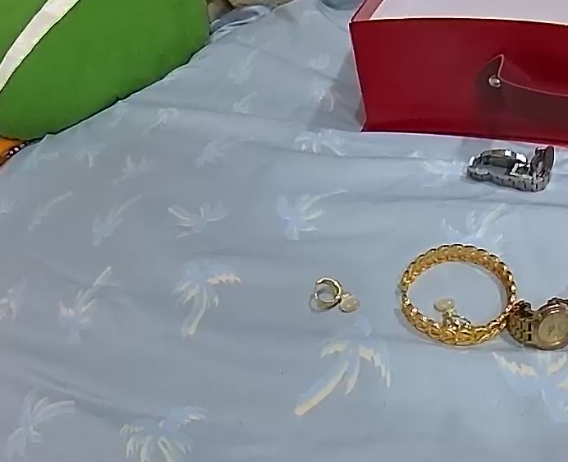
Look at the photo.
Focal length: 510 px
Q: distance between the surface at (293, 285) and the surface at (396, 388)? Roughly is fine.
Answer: 3 inches.
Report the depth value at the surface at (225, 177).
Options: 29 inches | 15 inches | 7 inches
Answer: 15 inches
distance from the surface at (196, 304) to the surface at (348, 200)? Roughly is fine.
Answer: 4 inches.
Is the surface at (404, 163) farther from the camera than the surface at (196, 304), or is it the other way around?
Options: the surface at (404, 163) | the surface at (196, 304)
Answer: the surface at (404, 163)
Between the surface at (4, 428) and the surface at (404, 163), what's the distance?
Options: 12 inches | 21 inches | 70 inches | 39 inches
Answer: 12 inches
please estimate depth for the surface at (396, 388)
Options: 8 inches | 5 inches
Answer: 8 inches
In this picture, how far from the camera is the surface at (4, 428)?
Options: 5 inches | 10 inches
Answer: 10 inches
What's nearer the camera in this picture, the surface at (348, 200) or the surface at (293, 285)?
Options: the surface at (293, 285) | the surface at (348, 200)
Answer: the surface at (293, 285)
